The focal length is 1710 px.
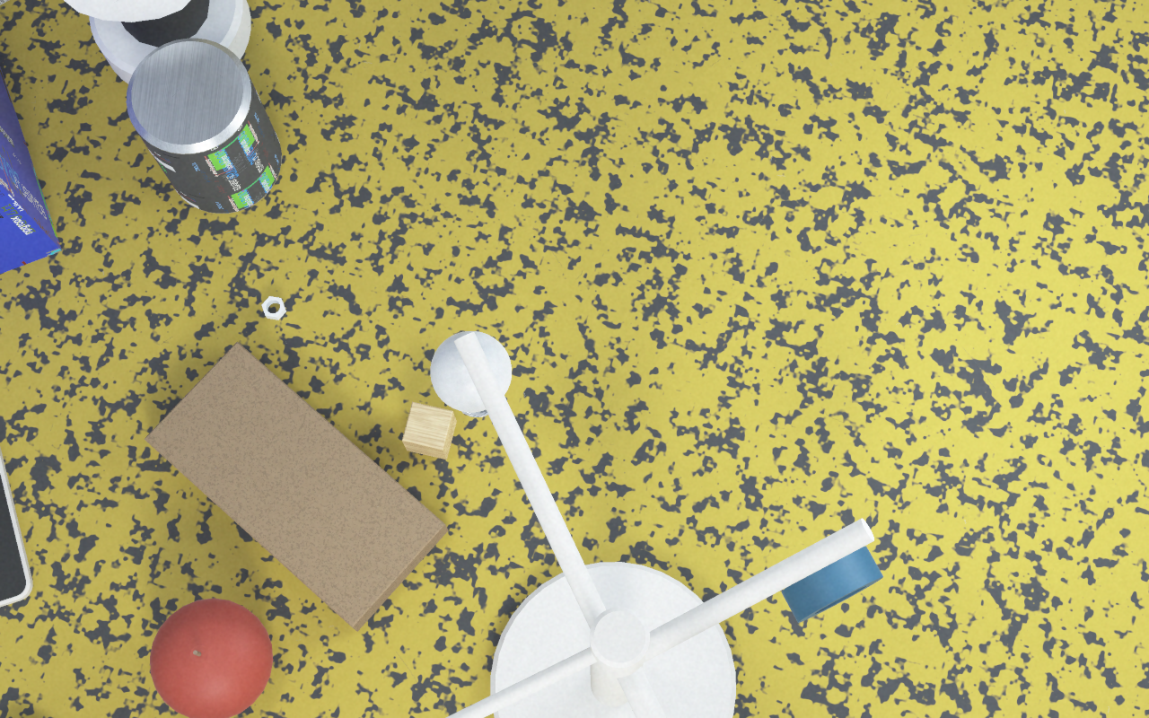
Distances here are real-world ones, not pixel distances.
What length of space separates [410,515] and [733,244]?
0.269 metres

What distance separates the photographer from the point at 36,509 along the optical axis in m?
1.051

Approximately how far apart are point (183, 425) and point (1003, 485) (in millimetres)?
503

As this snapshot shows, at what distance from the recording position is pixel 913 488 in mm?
1048

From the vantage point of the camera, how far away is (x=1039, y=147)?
1.106 meters

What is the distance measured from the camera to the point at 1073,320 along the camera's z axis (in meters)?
1.075

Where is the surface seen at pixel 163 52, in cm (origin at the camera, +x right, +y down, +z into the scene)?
(-24.3, -18.2, 101.0)

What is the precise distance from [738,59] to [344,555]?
0.413 metres

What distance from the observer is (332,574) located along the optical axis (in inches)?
39.91

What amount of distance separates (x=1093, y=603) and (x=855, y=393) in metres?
0.190

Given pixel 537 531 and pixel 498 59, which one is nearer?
pixel 537 531

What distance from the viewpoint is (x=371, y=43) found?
3.710ft

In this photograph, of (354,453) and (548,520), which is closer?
(548,520)

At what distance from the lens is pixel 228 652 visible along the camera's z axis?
0.965 metres

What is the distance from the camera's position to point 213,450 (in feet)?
3.394

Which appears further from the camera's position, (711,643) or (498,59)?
(498,59)

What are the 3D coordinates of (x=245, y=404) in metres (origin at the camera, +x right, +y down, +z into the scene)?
(-0.201, 0.028, 1.042)
